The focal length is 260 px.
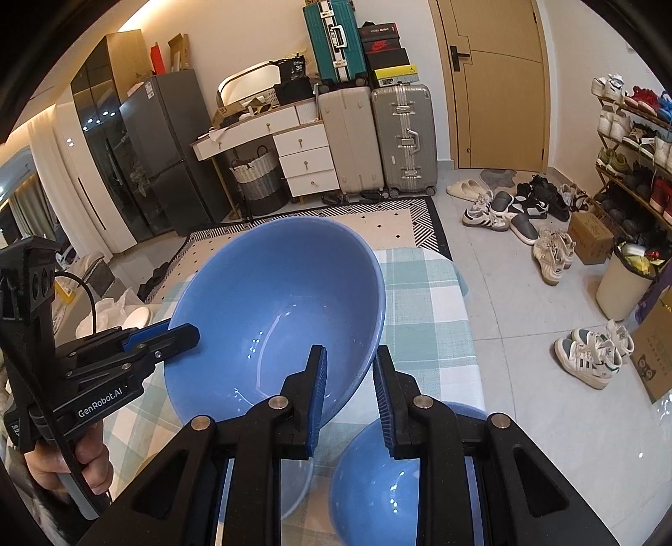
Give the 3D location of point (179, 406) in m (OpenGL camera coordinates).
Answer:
(-0.121, -0.083, -0.143)

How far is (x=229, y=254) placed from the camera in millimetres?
217

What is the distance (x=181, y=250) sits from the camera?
203.9cm

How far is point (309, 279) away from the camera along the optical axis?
0.727 ft

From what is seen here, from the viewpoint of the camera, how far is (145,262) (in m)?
2.094

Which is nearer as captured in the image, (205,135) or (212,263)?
(212,263)

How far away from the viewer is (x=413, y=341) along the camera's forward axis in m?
0.397

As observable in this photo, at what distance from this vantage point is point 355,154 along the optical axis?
163.3 centimetres

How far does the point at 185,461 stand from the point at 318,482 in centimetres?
28.9

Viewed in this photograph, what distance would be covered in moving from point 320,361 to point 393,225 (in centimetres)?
154.4

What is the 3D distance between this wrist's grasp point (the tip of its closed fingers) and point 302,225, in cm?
12.4

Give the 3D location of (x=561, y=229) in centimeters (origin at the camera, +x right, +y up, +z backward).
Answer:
(136.2, 39.8, -118.5)

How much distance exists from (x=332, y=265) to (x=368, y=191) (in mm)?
1805

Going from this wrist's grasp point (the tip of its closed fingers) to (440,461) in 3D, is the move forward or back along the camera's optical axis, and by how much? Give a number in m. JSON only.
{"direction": "back", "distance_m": 0.074}

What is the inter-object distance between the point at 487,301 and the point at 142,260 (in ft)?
10.284

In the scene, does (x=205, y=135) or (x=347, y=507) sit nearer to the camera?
(x=347, y=507)

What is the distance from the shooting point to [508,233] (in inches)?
51.21

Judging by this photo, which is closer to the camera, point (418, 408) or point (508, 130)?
point (418, 408)

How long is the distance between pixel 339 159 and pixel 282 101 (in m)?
0.626

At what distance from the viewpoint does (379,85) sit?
1.312 meters

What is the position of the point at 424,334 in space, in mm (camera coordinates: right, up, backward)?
(124, -70, -401)

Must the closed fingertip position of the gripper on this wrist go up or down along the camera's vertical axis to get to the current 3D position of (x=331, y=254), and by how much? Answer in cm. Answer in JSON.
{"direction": "up", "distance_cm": 6.5}

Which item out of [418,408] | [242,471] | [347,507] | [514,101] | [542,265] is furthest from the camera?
[514,101]

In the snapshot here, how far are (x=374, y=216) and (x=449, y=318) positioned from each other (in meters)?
1.388

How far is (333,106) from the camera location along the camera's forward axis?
1.380 metres

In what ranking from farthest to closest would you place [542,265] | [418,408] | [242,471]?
1. [542,265]
2. [418,408]
3. [242,471]

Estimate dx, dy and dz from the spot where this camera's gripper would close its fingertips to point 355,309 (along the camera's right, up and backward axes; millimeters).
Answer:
(5, 23, -58)
